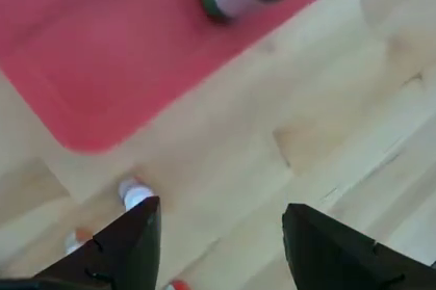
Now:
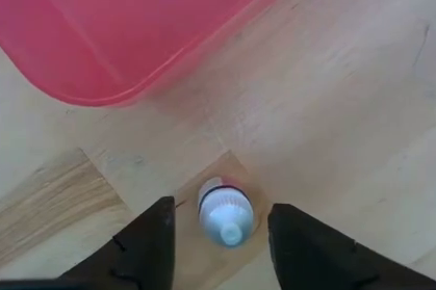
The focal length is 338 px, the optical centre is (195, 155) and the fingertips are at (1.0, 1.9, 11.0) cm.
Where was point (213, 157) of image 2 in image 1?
[129, 165]
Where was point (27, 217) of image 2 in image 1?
out of view
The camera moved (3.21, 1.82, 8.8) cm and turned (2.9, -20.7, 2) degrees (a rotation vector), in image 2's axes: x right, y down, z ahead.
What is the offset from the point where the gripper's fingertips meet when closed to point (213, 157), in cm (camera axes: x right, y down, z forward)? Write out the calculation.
Same point in image 1: (129, 165)
Lens distortion: small
Corrected for the turn = (129, 165) rotated by (-2.9, 20.7, -2) degrees = (253, 182)
Disparity in x = 253 − 213 = 40 px
Pixels from centre = 253 − 195 = 58 px
Depth = (focal length × move right − pixels from centre × move ahead) ÷ disparity = (338 × 3.21 − 58 × 8.8) ÷ 40 = (1084.98 − 510.4) ÷ 40 = 574.58 ÷ 40 = 14.4 cm
Right of the camera = (x − centre x) × depth ÷ focal length = (213 − 195) × 14.4 ÷ 338 = 0.8 cm
Down from the camera = (y − centre y) × depth ÷ focal length = (157 − 155) × 14.4 ÷ 338 = 0.1 cm
From the fingertips = (right, down, depth) − fingertips = (0.8, 0.1, 14.4) − (1.0, 1.9, 11.0) = (-0.2, -1.8, 3.4) cm
Would closing now pinch that exact spot? no
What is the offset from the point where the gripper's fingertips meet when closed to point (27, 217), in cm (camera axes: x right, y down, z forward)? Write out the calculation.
Same point in image 1: out of view, so can't triangulate
Estimated depth ≈ 14.6 cm
Right of the camera = (x − centre x) × depth ÷ focal length = (27 − 195) × 14.6 ÷ 338 = -7.3 cm
Down from the camera = (y − centre y) × depth ÷ focal length = (217 − 155) × 14.6 ÷ 338 = 2.7 cm
From the fingertips = (right, down, depth) − fingertips = (-7.3, 2.7, 14.6) − (1.0, 1.9, 11.0) = (-8.3, 0.8, 3.6) cm
Would closing now pinch that exact spot? no
